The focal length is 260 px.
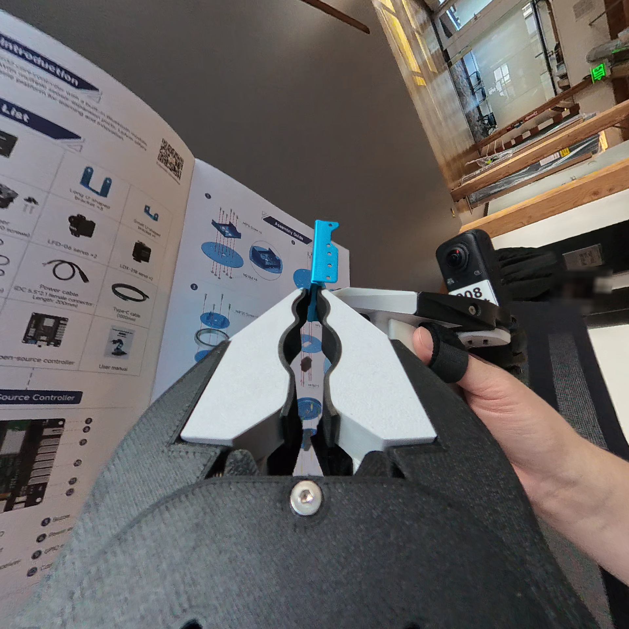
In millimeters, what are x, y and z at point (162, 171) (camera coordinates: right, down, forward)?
(-109, -103, 190)

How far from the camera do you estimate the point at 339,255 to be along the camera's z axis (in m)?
0.347

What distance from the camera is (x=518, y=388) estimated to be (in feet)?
0.534

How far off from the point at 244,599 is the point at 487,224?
10.037 ft

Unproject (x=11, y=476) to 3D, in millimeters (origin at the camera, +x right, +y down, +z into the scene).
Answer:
(-125, 67, 109)

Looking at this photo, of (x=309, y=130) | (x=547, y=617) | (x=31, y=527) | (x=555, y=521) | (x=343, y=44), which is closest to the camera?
(x=547, y=617)

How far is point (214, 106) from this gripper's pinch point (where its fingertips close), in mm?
231

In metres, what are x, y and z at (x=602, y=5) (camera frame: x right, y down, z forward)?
(5.222, -5.590, 4.778)

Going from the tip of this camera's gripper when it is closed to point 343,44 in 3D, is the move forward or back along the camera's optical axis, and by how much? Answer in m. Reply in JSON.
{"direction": "forward", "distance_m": 0.363}

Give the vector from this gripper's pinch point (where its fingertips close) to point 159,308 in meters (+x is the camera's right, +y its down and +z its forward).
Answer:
(-0.103, 0.011, 0.023)

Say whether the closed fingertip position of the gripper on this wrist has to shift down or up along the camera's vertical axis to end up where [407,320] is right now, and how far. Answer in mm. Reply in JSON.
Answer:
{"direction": "down", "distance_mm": 18}

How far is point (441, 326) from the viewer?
0.167 metres

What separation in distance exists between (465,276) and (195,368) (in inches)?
9.27

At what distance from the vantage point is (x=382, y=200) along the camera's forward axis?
48.4 cm

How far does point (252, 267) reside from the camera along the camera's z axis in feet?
0.792

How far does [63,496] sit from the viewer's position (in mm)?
120

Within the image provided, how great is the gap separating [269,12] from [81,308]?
1.518 feet

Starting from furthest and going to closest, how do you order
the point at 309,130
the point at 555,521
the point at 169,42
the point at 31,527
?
1. the point at 309,130
2. the point at 169,42
3. the point at 555,521
4. the point at 31,527

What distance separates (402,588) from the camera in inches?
1.57

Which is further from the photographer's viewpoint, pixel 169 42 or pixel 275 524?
pixel 169 42

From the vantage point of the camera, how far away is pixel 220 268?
8.56 inches

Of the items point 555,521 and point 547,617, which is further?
point 555,521

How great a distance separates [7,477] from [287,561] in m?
0.140

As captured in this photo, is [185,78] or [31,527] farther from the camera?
[185,78]

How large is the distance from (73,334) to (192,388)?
0.334 feet

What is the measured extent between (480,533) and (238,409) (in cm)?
5.7

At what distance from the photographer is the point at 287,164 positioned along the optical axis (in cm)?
31.1
